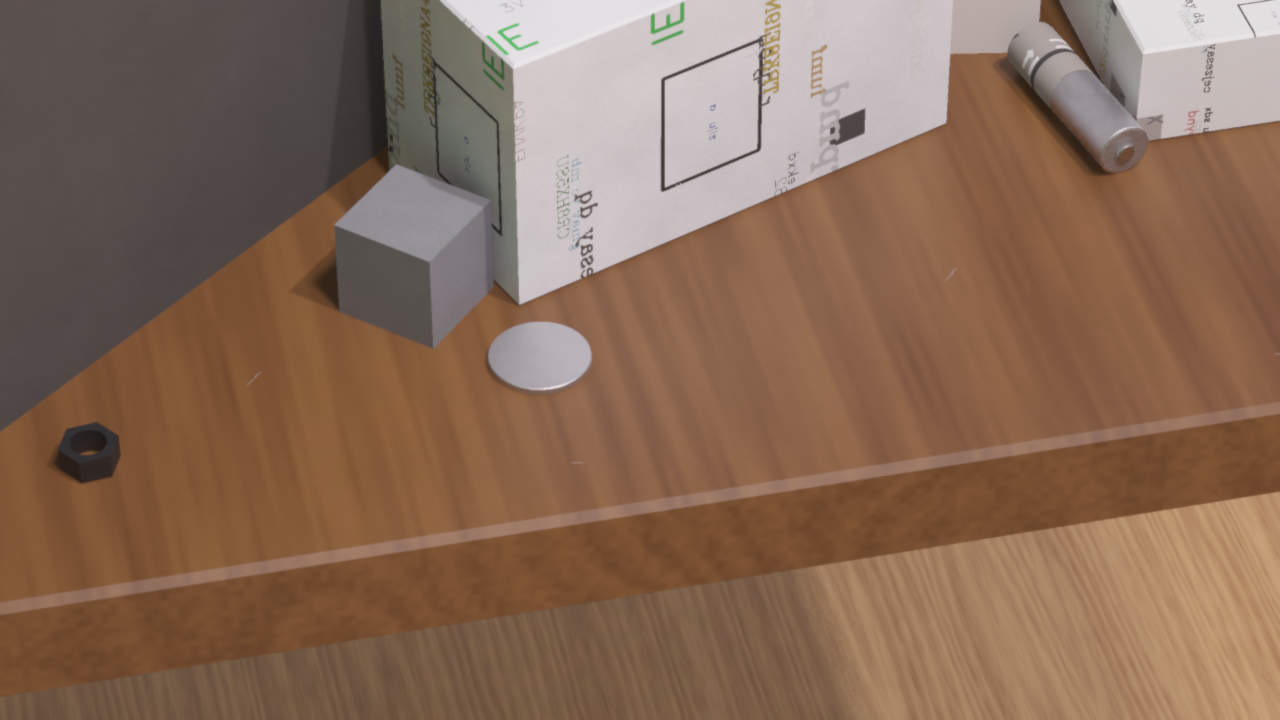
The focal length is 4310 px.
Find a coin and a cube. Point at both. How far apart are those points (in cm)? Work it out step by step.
Coin: at (539, 358), depth ≈ 104.6 cm
Cube: at (414, 256), depth ≈ 103.6 cm
Offset in the image plane ≈ 3.9 cm
Depth offset = 104.6 - 103.6 = 1.0 cm
Distance = sqrt(offset in the image plane^2 + depth offset^2) = sqrt(3.9^2 + 1.0^2) = 4.0 cm
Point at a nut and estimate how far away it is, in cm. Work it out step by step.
Location: (86, 443)
Edge pixels: (59, 459), (119, 446)
Span in pixels = sqrt((119 - 59)^2 + (459 - 446)^2) = 61 px
Physical span ≈ 1.4 cm
Distance from the camera = focal length * physical span / span in pixels = 4310 * 1.4 / 61 = 98.9 cm
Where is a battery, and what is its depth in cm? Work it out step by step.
Location: (1077, 97)
Edge pixels: (1057, 115), (1098, 79)
Span in pixels = sqrt((1098 - 1057)^2 + (115 - 79)^2) = 55 px
Physical span ≈ 1.4 cm
Distance from the camera = focal length * physical span / span in pixels = 4310 * 1.4 / 55 = 109.7 cm
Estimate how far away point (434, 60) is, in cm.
105.3
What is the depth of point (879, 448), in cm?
102.5
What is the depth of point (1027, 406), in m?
1.036
